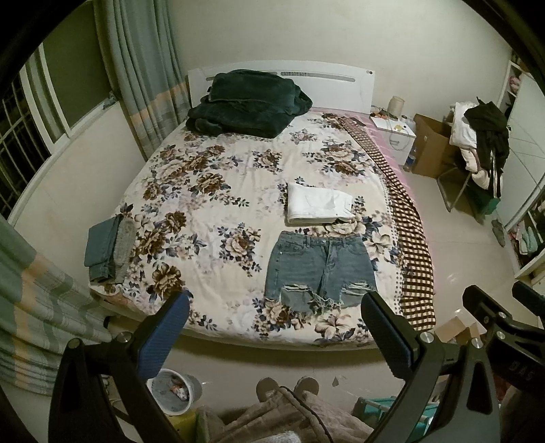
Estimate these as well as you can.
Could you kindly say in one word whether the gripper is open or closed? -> Open
Please tell me the depth of the checkered cloth near column 408, row 232 as seen from the camera. Use a full sentence. -> Seen from the camera, the checkered cloth near column 408, row 232 lies at a depth of 916 millimetres.
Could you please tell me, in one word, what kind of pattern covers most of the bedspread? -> Floral
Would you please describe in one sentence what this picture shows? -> The picture shows a bedroom seen from above, with black gripper fingers in the foreground and a large bed on which several folded garments and fabrics are laid out, with curtains on the left and shelves on the right.
